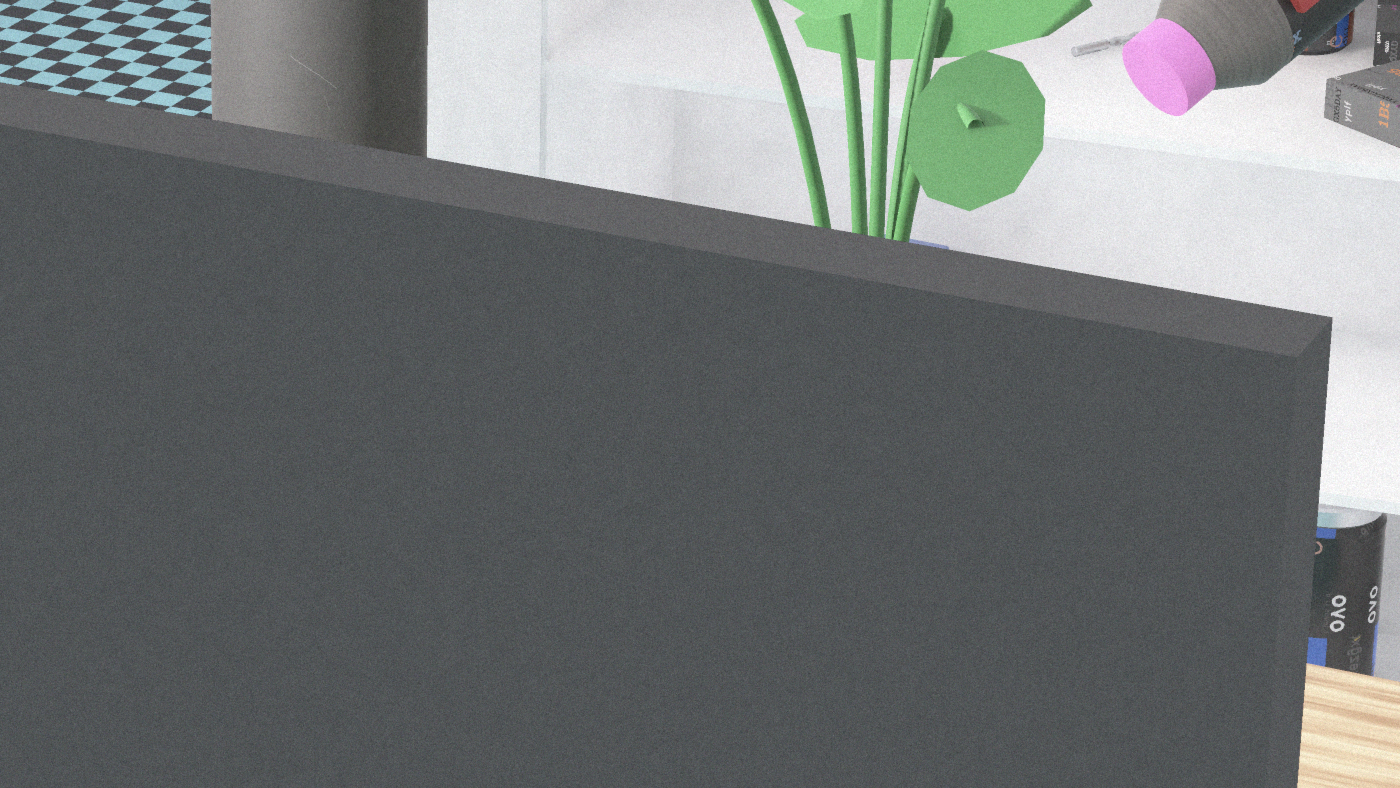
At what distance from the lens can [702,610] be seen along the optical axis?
3.124 ft

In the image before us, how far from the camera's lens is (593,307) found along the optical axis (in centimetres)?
93.9

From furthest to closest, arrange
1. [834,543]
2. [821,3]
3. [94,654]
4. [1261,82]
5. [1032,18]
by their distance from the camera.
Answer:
[1261,82] → [1032,18] → [821,3] → [94,654] → [834,543]

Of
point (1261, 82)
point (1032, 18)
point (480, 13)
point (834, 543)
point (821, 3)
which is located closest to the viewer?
point (834, 543)

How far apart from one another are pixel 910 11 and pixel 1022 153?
18.2 centimetres

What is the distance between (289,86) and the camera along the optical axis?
4.604 feet

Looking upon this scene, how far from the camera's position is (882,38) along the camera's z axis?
1.314 m

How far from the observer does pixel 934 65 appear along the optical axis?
357.5 cm

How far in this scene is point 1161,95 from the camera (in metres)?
1.748

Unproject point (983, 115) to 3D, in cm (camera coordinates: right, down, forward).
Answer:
(6.5, -6.4, 121.4)

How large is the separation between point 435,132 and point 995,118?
2.145 meters

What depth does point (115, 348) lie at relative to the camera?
98.4cm

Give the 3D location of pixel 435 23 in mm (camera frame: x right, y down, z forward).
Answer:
(-165, -231, 3312)

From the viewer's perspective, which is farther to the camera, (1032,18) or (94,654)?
(1032,18)

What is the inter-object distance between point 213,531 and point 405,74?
0.440 m

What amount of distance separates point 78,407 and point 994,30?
410 mm

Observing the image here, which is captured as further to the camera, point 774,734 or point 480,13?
point 480,13

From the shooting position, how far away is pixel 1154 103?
1.755 m

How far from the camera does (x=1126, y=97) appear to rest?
352.5cm

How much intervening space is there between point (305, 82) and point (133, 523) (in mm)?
420

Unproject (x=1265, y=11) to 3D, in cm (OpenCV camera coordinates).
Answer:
(18.4, -12.5, 173.4)

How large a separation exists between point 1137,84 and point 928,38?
44.9 cm

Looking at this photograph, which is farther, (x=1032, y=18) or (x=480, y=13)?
(x=480, y=13)
